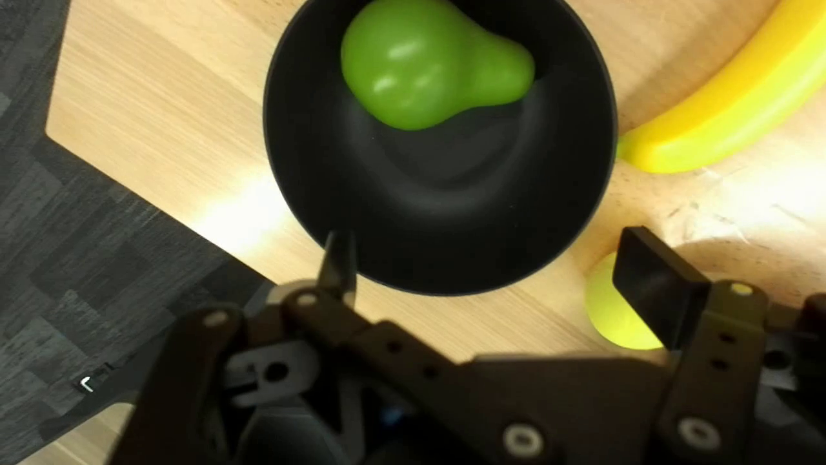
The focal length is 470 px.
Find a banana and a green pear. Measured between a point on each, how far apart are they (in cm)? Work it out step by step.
Banana: pixel (739, 103), depth ≈ 22.1 cm
Green pear: pixel (416, 65), depth ≈ 20.3 cm
Offset in the image plane ≈ 15.1 cm
Depth offset = 22.1 - 20.3 = 1.8 cm
Straight-line distance = √(offset in the image plane² + depth offset²) = √(15.1² + 1.8²) = 15.2 cm
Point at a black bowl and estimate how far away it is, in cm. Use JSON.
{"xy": [452, 238], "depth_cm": 28.8}
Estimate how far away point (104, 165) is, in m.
0.35
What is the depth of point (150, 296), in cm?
164.2
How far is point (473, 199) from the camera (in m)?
0.30
